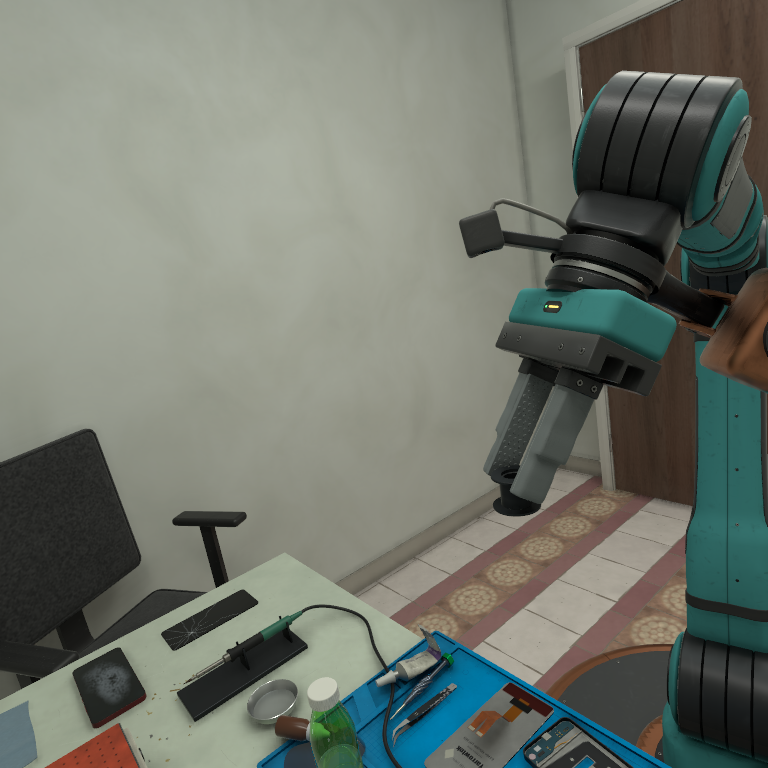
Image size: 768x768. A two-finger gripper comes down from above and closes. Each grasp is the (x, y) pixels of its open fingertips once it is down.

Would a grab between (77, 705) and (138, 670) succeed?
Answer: Yes

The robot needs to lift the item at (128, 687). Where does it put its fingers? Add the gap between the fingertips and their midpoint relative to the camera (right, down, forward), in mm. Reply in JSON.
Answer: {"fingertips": [[76, 703], [138, 669]], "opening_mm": 90, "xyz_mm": [-428, 469, 848]}

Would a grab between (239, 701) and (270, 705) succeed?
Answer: Yes

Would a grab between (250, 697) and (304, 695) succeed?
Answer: Yes

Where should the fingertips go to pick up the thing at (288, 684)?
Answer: [[242, 714], [300, 685]]

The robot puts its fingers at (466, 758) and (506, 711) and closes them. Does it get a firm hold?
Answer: Yes

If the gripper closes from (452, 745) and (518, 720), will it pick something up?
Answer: Yes

